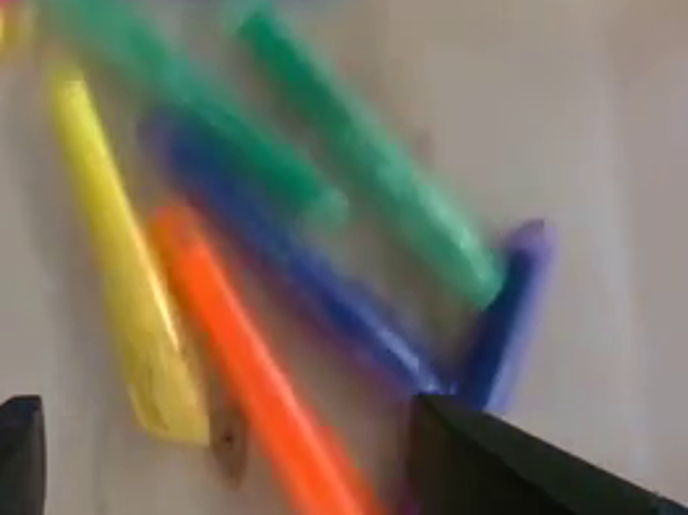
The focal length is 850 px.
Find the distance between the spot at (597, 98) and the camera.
About 8.5 inches.

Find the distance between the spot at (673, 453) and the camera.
About 7.9 inches.

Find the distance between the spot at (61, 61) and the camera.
About 7.3 inches.

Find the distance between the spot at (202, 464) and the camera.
About 6.8 inches.

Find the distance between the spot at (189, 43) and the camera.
About 7.6 inches.

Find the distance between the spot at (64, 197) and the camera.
About 7.0 inches.

